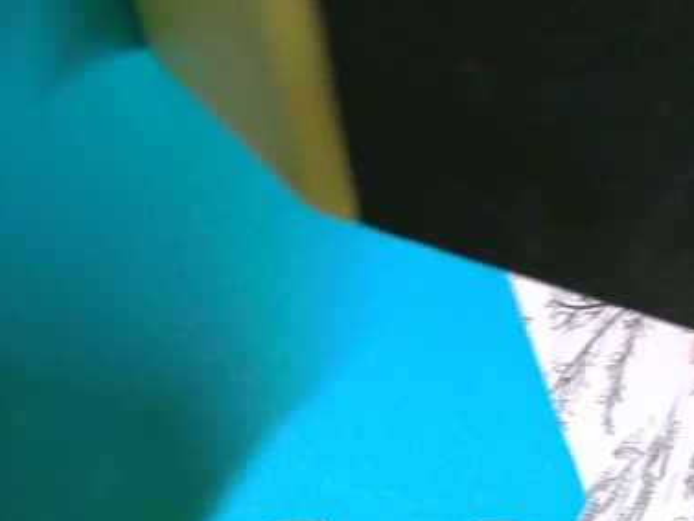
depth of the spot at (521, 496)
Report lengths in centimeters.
~15 cm
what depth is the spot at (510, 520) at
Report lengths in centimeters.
~15 cm
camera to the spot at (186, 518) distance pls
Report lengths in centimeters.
~10 cm
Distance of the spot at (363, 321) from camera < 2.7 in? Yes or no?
no
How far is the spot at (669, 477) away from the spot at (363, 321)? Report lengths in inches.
~6 in
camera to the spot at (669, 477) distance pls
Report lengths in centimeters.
~21 cm
